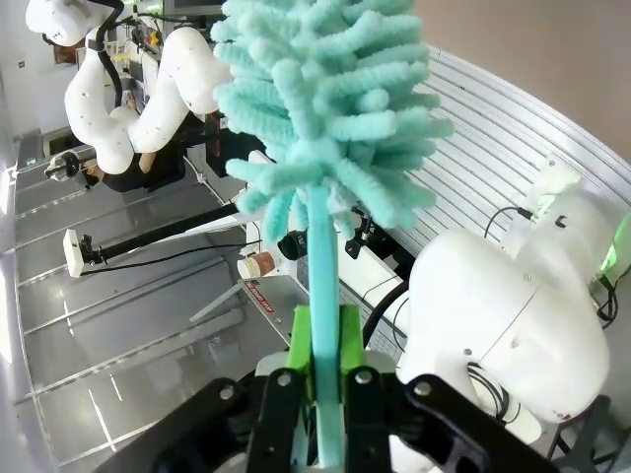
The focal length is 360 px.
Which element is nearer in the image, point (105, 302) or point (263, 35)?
point (263, 35)

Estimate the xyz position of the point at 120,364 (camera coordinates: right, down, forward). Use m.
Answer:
(-1.616, 0.999, 2.538)

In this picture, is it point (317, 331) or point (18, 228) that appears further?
point (18, 228)

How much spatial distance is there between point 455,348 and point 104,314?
328.6 cm

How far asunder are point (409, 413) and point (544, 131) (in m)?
0.62

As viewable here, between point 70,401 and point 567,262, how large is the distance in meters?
3.03

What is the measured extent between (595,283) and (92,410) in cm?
298.4

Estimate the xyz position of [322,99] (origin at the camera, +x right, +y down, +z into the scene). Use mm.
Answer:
(2, -41, 94)

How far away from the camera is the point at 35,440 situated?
5.540 ft

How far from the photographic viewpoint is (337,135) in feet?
0.32

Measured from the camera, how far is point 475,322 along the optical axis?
310mm

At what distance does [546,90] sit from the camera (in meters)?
0.38

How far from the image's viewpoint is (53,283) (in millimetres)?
2813

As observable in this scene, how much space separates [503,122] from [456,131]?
0.403ft

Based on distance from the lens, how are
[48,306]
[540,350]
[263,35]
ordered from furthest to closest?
[48,306], [540,350], [263,35]

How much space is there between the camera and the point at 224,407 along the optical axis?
0.09 meters

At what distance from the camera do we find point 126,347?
8.794 feet

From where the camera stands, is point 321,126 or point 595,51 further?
point 595,51

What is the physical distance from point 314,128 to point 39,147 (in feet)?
20.70

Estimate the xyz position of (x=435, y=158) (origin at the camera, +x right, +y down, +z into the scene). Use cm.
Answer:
(26.2, -18.7, 73.2)

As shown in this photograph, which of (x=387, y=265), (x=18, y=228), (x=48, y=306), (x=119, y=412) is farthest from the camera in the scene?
(x=18, y=228)

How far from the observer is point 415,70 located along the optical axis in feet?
0.31

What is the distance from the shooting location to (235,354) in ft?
9.94
